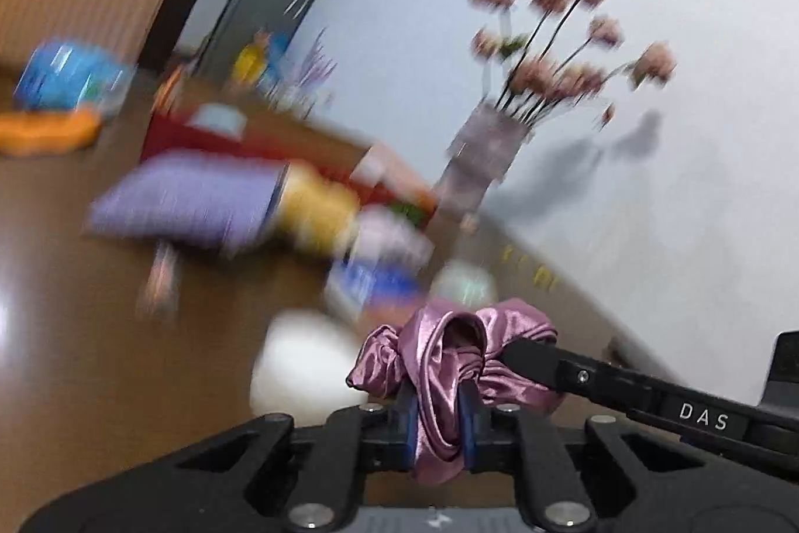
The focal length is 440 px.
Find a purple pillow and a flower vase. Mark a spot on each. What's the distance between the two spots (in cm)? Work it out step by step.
Purple pillow: pixel (194, 197), depth ≈ 24.6 cm
Flower vase: pixel (486, 144), depth ≈ 81.9 cm
Gap across the image ≈ 32.4 cm
Depth gap = 81.9 - 24.6 = 57.3 cm
Total distance = √(gap across the image² + depth gap²) = √(32.4² + 57.3²) = 65.8 cm
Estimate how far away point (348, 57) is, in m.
1.889
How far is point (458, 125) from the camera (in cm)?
125.8
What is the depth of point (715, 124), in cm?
70.1
